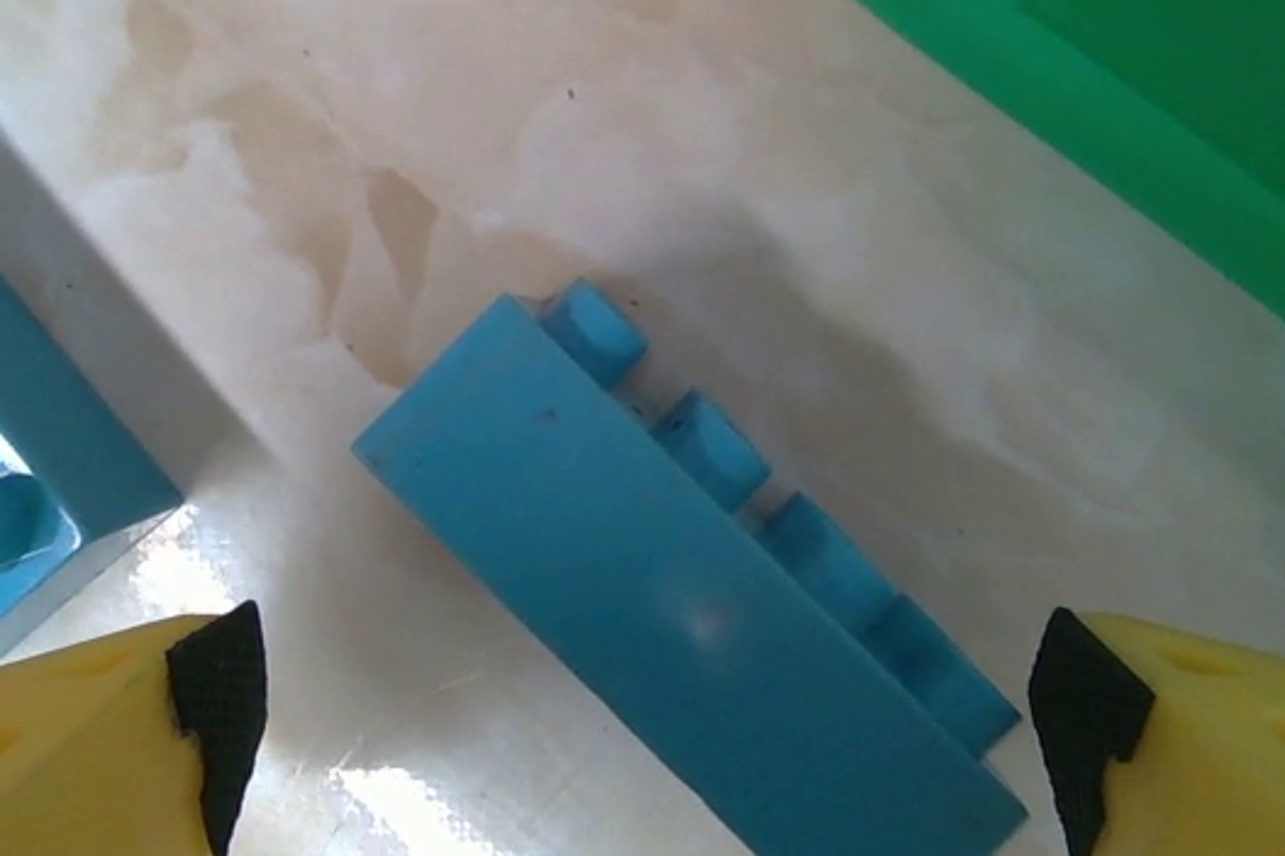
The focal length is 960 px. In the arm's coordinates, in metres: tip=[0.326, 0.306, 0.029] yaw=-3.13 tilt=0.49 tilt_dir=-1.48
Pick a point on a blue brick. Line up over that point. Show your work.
Blue brick: at (664, 632)
Where the gripper would land: (645, 663)
Offset right in the image ≈ 0.002 m
Offset up in the image ≈ 0.007 m
Image right, in the arm's axes = (cos(yaw), sin(yaw)) = (cos(-3.13), sin(-3.13)) = (-1.000, -0.012)
Image up, in the arm's axes = (-sin(yaw), cos(yaw)) = (0.012, -1.000)
Move = offset right × image right + offset up × image up = 0.002 × (-1.000, -0.012) + 0.007 × (0.012, -1.000) = (-0.002, -0.007) m
New position = tip + move = (0.326, 0.306) + (-0.002, -0.007) = (0.324, 0.299) m
Distance to move = √((-0.002)² + (-0.007)²) = 0.007 m
Lined up already (within 0.02 m)? 0.007 < 0.02, so yes
